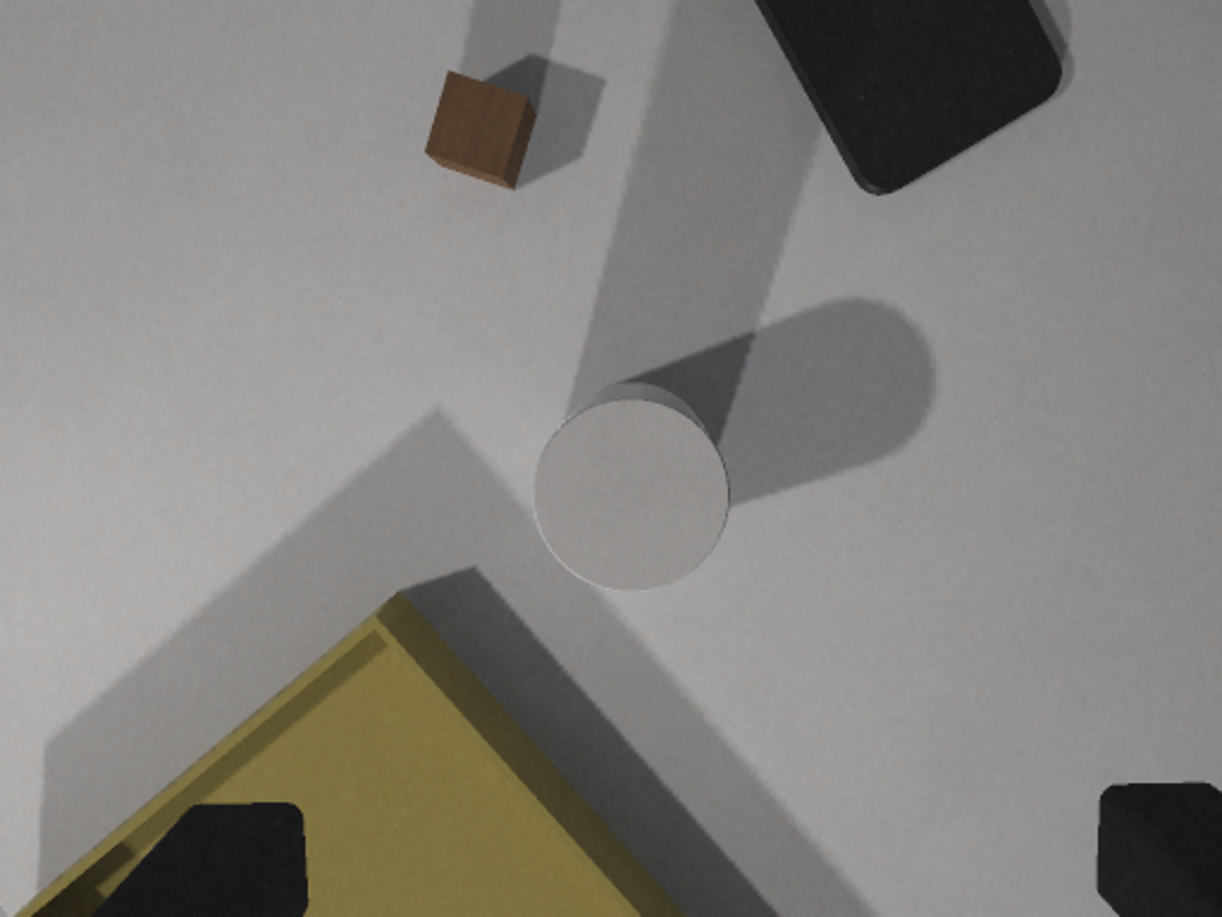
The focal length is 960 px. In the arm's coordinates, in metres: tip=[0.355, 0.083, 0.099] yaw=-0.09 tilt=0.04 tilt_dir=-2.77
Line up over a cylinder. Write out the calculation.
Cylinder: pixel (631, 490)
Where the gripper would land: (665, 539)
Error right in the picture ≈ -0.009 m
Error up in the picture ≈ 0.014 m
Picture right, in the arm's axes = (cos(yaw), sin(yaw)) = (cos(-0.09), sin(-0.09)) = (0.996, -0.090)
Picture up, in the arm's axes = (-sin(yaw), cos(yaw)) = (0.090, 0.996)
Move = error right × picture right + error up × picture up = -0.009 × (0.996, -0.090) + 0.014 × (0.090, 0.996) = (-0.008, 0.015) m
Goal = tip + move = (0.355, 0.083) + (-0.008, 0.015) = (0.347, 0.098) m
Distance to move = √((-0.008)² + 0.015²) = 0.017 m
Lined up already (within 0.02 m)? 0.017 < 0.02, so yes
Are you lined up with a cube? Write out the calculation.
Cube: pixel (480, 130)
Where the gripper would land: (665, 539)
Error right in the picture ≈ -0.057 m
Error up in the picture ≈ 0.125 m
Picture right, in the arm's axes = (cos(yaw), sin(yaw)) = (cos(-0.09), sin(-0.09)) = (0.996, -0.090)
Picture up, in the arm's axes = (-sin(yaw), cos(yaw)) = (0.090, 0.996)
Move = error right × picture right + error up × picture up = -0.057 × (0.996, -0.090) + 0.125 × (0.090, 0.996) = (-0.046, 0.130) m
Goal = tip + move = (0.355, 0.083) + (-0.046, 0.130) = (0.309, 0.213) m
Distance to move = √((-0.046)² + 0.130²) = 0.138 m
Lined up (within 0.02 m)? 0.138 ≥ 0.02, so no
